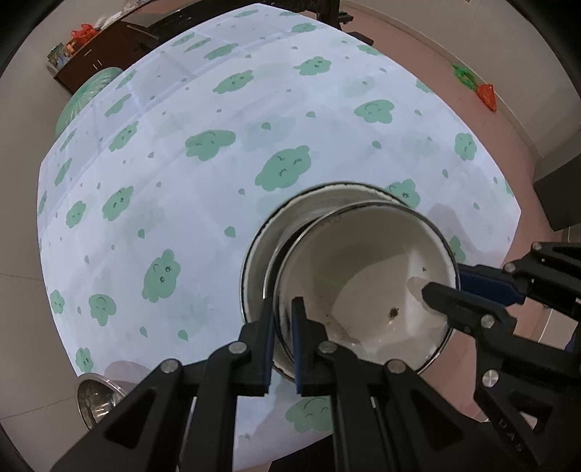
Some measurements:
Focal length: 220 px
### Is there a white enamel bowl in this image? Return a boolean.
true

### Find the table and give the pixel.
column 181, row 181

